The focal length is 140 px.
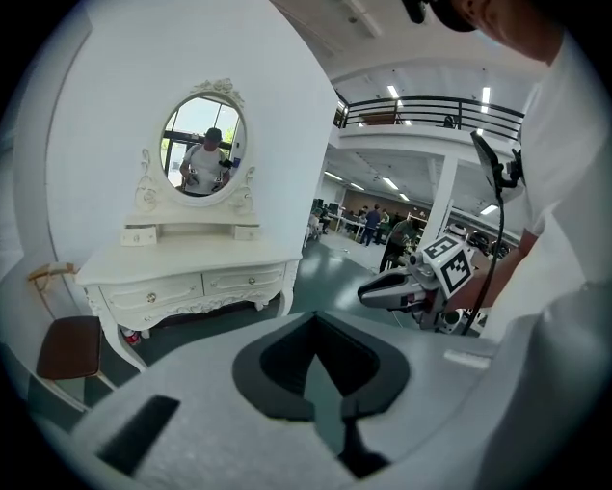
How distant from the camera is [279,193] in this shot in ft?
3.401

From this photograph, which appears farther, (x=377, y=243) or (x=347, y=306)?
(x=377, y=243)

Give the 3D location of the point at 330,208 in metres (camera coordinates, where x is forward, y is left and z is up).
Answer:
(5.422, -0.920, 1.387)

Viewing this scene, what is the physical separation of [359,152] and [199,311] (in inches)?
173.07

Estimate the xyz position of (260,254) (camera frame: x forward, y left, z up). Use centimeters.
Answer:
(69.6, 22.2, -4.5)

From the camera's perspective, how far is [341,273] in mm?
2741

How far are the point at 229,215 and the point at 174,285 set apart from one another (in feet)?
1.733

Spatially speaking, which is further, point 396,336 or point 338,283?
point 338,283

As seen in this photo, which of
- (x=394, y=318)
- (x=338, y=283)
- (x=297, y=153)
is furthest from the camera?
(x=338, y=283)

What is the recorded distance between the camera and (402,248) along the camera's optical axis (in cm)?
308.7

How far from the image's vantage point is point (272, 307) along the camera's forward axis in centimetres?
140.4

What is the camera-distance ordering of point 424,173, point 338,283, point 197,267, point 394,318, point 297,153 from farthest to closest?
point 424,173, point 338,283, point 394,318, point 297,153, point 197,267

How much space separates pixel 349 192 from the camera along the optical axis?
536.9 cm

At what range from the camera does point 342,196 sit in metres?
5.460

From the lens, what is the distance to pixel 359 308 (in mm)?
1830

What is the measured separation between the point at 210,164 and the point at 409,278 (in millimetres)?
995

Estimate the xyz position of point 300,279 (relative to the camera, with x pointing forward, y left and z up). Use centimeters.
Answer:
(218.3, 8.9, -52.3)

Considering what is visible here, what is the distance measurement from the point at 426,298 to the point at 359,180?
552.5 cm

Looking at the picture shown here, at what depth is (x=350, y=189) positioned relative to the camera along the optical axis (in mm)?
5343

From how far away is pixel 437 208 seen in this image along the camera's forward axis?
1848 millimetres

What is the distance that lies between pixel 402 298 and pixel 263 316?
1.322 meters

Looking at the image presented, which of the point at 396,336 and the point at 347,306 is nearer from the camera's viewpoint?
the point at 396,336

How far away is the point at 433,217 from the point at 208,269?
289.6 centimetres
